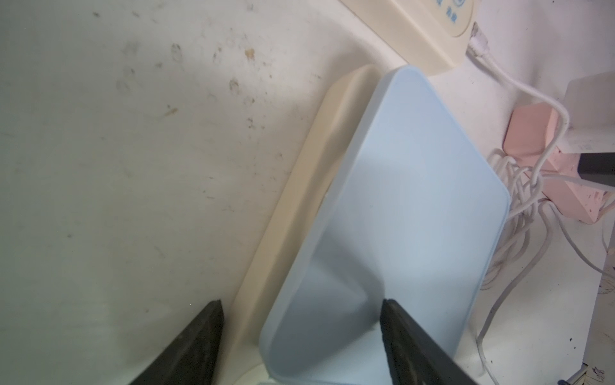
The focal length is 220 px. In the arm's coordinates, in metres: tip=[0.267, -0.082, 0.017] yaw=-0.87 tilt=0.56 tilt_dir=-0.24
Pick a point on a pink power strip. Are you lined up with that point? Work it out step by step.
Pink power strip: at (532, 124)
Spot straight below the gripper: (304, 311)
Offset right in the picture ≈ 0.216 m
Offset up in the picture ≈ 0.086 m
Picture right, in the arm's axes = (cos(yaw), sin(yaw)) = (cos(-0.87), sin(-0.87)) = (0.645, -0.764)
Picture up, in the arm's axes = (-sin(yaw), cos(yaw)) = (0.764, 0.645)
Move = offset right × picture right + offset up × picture up = 0.216 × (0.645, -0.764) + 0.086 × (0.764, 0.645) = (0.205, -0.110) m
Target = tip + move = (0.267, -0.082) + (0.205, -0.110) = (0.472, -0.192) m
Distance to move = √(0.205² + (-0.110)²) = 0.233 m
Lined up (within 0.02 m)? 0.233 ≥ 0.02, so no
